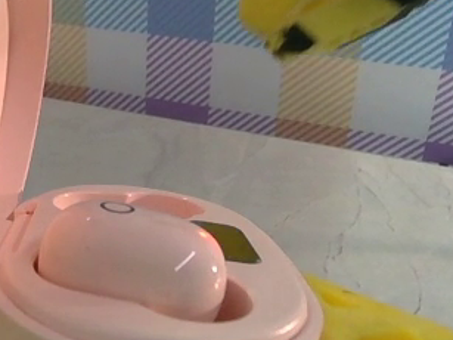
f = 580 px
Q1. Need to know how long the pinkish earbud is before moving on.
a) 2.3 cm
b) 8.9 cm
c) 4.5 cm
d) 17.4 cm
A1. a

